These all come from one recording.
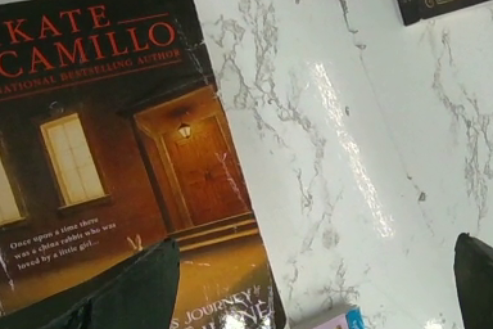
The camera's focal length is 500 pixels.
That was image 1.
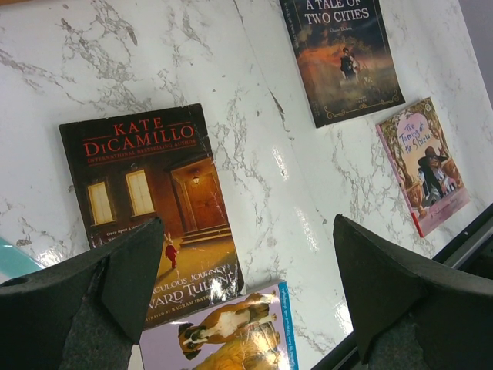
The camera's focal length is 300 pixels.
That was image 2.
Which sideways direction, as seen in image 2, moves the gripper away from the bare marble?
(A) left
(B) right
(B)
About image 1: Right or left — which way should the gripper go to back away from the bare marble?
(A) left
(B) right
(A)
